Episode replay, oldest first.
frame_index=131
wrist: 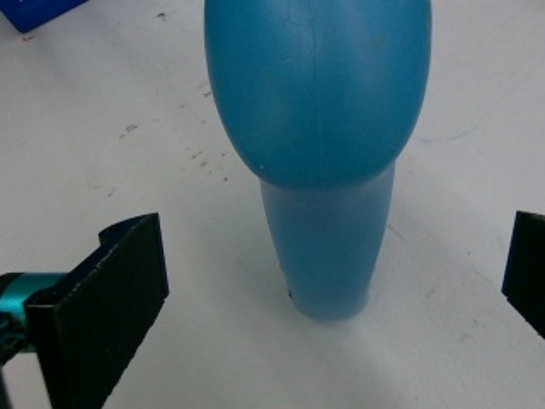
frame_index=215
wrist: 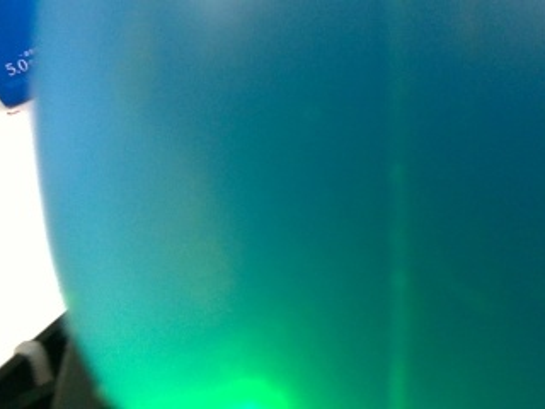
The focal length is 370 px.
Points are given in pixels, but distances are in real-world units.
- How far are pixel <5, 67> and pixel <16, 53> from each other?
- 0.015 m
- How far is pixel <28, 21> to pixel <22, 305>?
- 0.263 m
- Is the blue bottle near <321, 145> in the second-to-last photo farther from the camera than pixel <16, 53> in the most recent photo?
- nope
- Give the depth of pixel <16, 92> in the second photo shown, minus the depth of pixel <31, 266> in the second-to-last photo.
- 0.107 m
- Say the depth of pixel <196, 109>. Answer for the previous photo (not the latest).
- 0.296 m
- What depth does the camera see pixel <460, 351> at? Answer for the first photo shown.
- 0.184 m
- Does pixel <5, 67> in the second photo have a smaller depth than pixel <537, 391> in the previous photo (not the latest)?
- nope
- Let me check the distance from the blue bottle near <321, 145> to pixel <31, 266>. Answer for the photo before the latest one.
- 0.244 m
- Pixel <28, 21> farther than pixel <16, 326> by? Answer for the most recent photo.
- 0.139 m
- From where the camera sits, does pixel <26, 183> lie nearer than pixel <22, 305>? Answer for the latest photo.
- nope
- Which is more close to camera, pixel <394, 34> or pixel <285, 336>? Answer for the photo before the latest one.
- pixel <394, 34>
